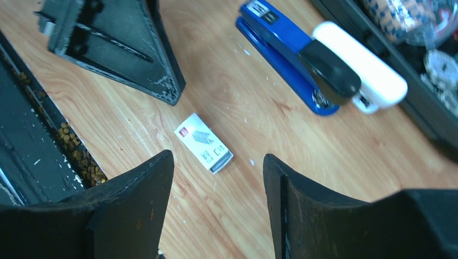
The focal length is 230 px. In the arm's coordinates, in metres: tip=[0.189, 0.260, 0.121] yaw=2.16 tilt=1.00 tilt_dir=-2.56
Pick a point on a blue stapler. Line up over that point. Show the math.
Blue stapler: pixel (318, 75)
Where the gripper would land: (220, 156)
Gap right in the image ≈ 0.088 m
Gap up in the image ≈ 0.071 m
Image right, in the arm's axes = (cos(yaw), sin(yaw)) = (cos(2.16), sin(2.16)) = (-0.556, 0.831)
Image up, in the arm's axes = (-sin(yaw), cos(yaw)) = (-0.831, -0.556)
Move = gap right × image right + gap up × image up = 0.088 × (-0.556, 0.831) + 0.071 × (-0.831, -0.556) = (-0.108, 0.034) m
Target = tip + move = (0.189, 0.260) + (-0.108, 0.034) = (0.081, 0.294) m
Length of the move = √((-0.108)² + 0.034²) = 0.113 m
Lined up to begin with (within 0.02 m)? 0.113 ≥ 0.02, so no
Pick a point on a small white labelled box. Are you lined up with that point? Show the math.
Small white labelled box: pixel (202, 142)
Where the gripper would land: (220, 156)
Gap right in the image ≈ -0.018 m
Gap up in the image ≈ 0.014 m
Image right, in the arm's axes = (cos(yaw), sin(yaw)) = (cos(2.16), sin(2.16)) = (-0.556, 0.831)
Image up, in the arm's axes = (-sin(yaw), cos(yaw)) = (-0.831, -0.556)
Move = gap right × image right + gap up × image up = -0.018 × (-0.556, 0.831) + 0.014 × (-0.831, -0.556) = (-0.002, -0.023) m
Target = tip + move = (0.189, 0.260) + (-0.002, -0.023) = (0.187, 0.237) m
Length of the move = √((-0.002)² + (-0.023)²) = 0.023 m
Lined up (within 0.02 m)? 0.023 ≥ 0.02, so no
